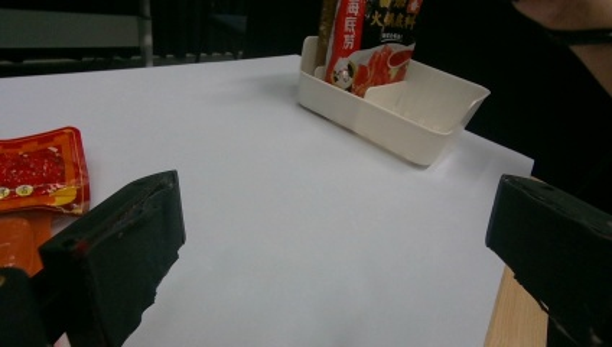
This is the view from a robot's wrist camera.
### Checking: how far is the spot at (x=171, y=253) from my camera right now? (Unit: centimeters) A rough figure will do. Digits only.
8

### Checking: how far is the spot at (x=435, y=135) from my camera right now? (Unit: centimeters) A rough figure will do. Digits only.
35

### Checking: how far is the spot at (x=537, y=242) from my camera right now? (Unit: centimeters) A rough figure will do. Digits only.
7

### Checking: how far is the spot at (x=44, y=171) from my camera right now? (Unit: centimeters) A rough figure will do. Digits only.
22

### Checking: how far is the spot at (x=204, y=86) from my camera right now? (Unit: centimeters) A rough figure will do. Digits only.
45

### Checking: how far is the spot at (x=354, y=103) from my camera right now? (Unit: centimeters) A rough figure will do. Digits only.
40

